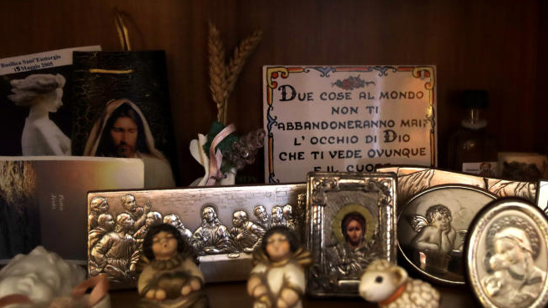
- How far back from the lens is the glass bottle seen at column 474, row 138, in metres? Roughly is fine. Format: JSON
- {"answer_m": 0.60}
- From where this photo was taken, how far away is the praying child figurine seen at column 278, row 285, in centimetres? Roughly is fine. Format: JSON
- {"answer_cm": 39}
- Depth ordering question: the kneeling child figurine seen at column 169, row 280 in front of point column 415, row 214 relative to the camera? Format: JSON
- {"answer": true}
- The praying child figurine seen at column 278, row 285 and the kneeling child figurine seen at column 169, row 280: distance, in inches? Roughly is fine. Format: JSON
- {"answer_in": 3}
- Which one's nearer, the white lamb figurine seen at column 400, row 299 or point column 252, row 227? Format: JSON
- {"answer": "white lamb figurine seen at column 400, row 299"}
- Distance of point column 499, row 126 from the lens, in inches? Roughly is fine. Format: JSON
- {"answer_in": 25}
